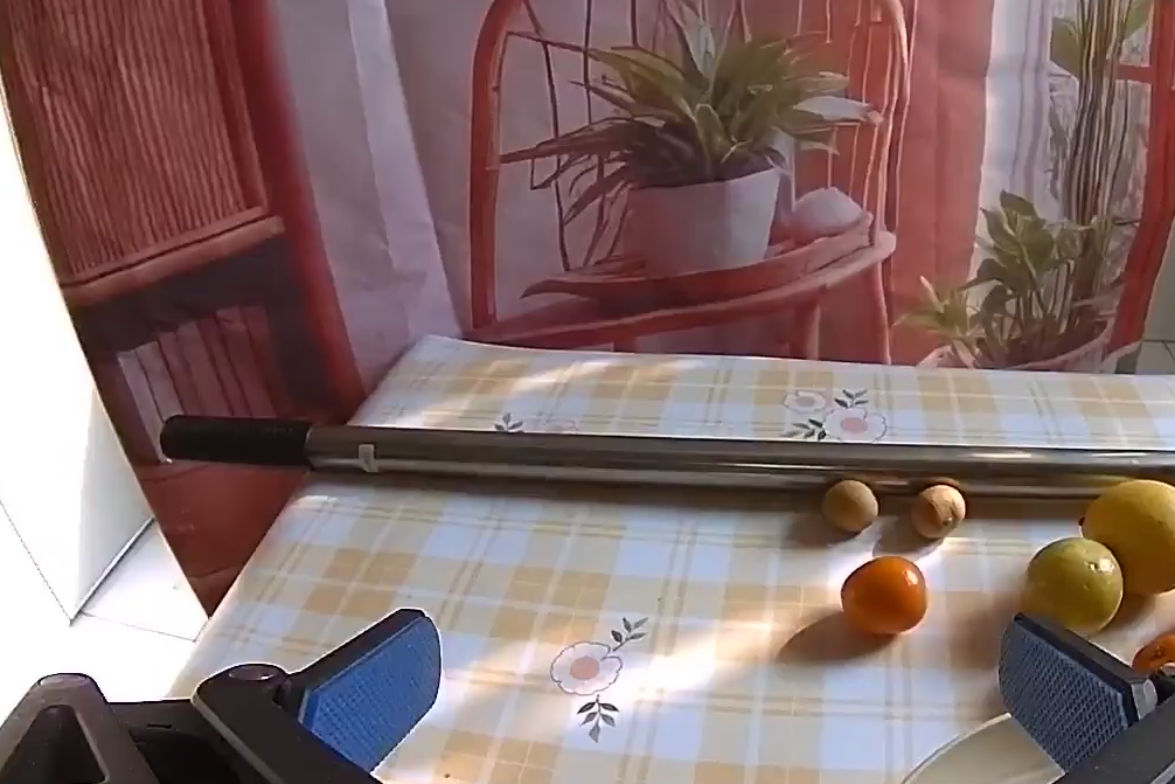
To spot the white plate at 975,778 near the end of an edge-to-edge sweep of the photo, should the sweep begin at the right or left edge?
(A) left
(B) right
-> A
Suppose a robot must pull the small orange fruit at 884,594, not push it, so it ends up further off-centre in the image. Which side of the small orange fruit at 884,594 should the gripper hold, right or left?
(A) left
(B) right
-> B
